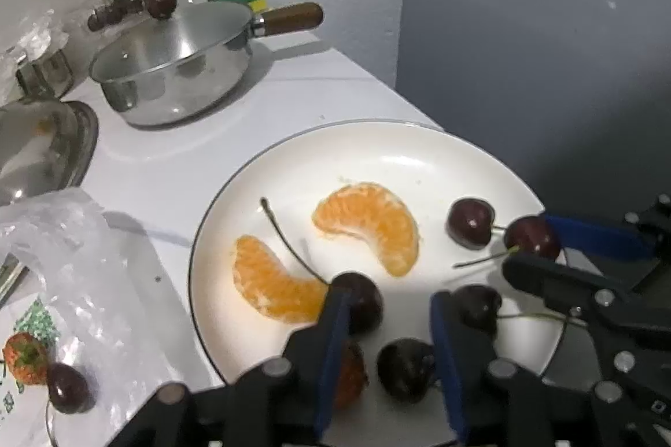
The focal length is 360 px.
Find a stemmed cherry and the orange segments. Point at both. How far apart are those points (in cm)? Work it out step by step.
Stemmed cherry: pixel (362, 303), depth ~ 14.5 cm
Orange segments: pixel (371, 225), depth ~ 17.8 cm
Offset in the image plane ~ 3.2 cm
Depth offset = 17.8 - 14.5 = 3.3 cm
Distance = sqrt(offset in the image plane**2 + depth offset**2) = sqrt(3.2**2 + 3.3**2) = 4.6 cm
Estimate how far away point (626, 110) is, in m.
0.273
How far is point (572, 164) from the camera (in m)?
0.360
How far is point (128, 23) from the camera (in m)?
0.292
